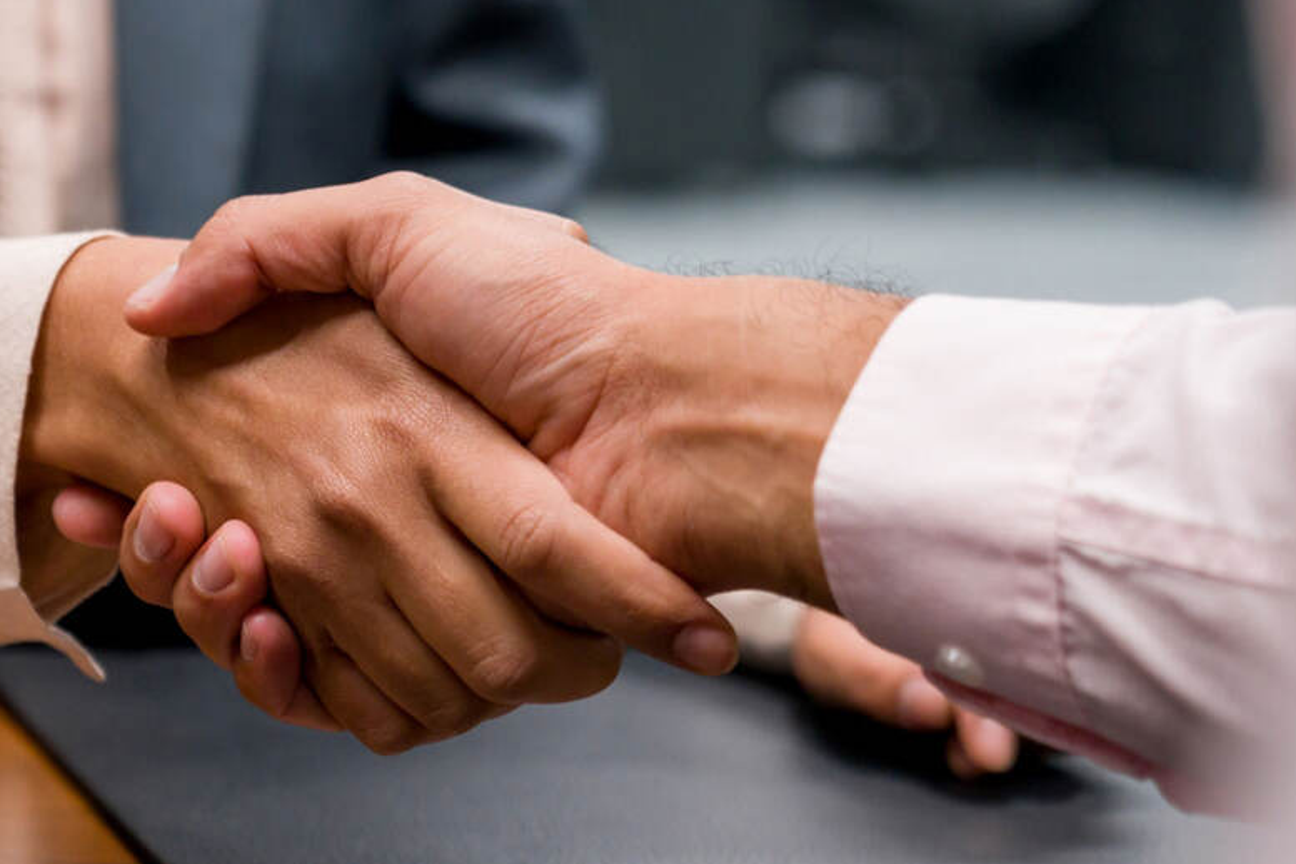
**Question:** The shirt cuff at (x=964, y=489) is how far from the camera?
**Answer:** It's roughly 0.749 m from the lens.

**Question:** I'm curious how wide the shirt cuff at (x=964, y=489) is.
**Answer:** 0.059 m

